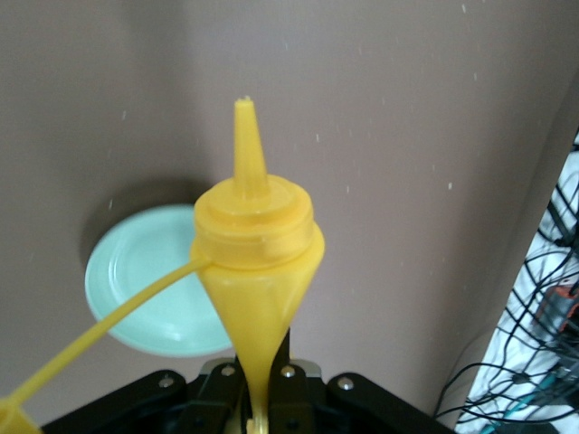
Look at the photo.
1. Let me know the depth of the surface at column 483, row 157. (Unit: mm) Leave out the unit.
397
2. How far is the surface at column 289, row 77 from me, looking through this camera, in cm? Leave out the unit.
31
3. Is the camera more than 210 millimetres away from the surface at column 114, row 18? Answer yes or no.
Yes.
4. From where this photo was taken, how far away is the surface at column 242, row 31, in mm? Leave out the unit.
290
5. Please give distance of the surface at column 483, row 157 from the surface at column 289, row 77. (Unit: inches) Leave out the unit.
10
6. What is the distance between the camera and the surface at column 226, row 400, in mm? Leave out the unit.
101
